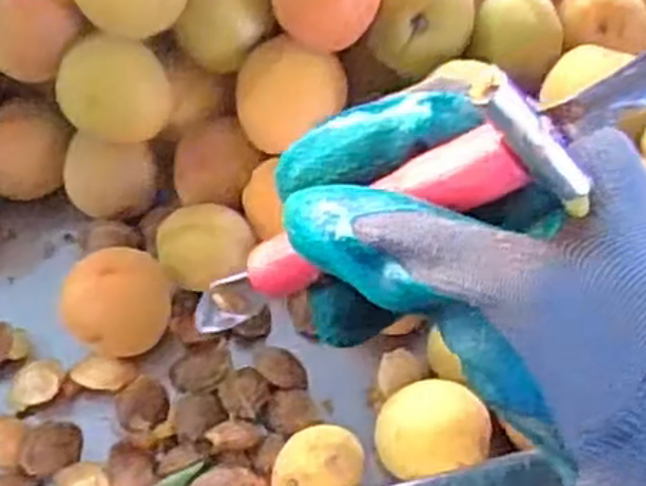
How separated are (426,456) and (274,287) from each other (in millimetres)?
93

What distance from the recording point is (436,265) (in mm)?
218

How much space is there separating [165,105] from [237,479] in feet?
0.493

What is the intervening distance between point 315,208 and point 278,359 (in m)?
0.145

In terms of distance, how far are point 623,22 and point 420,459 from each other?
194 millimetres

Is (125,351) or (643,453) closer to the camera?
(643,453)

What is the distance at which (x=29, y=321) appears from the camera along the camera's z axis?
39.2 centimetres

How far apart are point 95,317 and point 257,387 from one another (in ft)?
0.215

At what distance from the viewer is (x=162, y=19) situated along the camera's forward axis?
1.172 feet

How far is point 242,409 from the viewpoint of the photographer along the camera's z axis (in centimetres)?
35.0

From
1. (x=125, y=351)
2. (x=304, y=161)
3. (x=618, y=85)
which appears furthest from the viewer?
(x=125, y=351)

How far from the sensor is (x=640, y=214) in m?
0.233

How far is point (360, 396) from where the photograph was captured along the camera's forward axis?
36.5cm

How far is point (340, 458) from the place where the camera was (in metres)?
0.327

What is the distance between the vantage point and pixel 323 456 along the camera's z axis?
1.069ft

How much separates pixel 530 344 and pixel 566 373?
0.012m

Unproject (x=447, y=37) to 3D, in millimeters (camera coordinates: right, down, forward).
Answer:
(48, -79, 373)

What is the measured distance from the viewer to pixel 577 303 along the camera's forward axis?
215 mm

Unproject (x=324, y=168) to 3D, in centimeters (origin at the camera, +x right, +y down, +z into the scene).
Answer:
(0.0, -2.0, 25.6)

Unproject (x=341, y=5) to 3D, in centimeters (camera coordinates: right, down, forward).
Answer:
(0.7, -8.8, 36.2)

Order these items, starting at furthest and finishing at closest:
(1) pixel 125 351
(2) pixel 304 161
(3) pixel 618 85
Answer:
(1) pixel 125 351 → (2) pixel 304 161 → (3) pixel 618 85

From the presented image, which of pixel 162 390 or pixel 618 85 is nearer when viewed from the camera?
pixel 618 85
